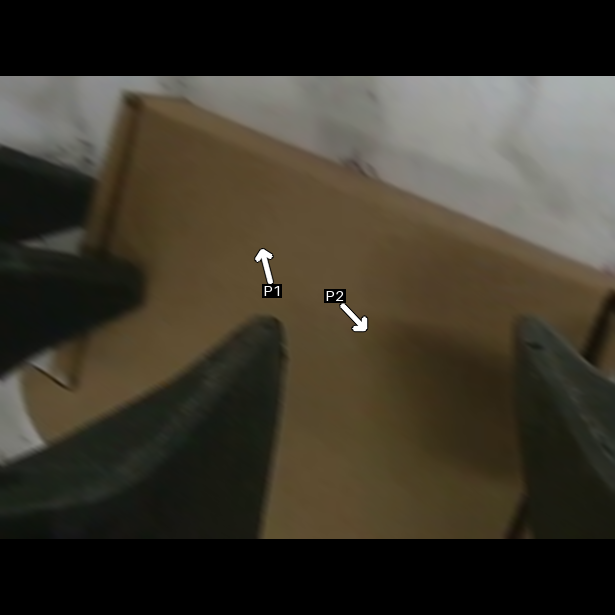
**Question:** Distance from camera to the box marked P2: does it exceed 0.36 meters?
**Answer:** no

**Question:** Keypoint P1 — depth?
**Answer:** 0.191 meters

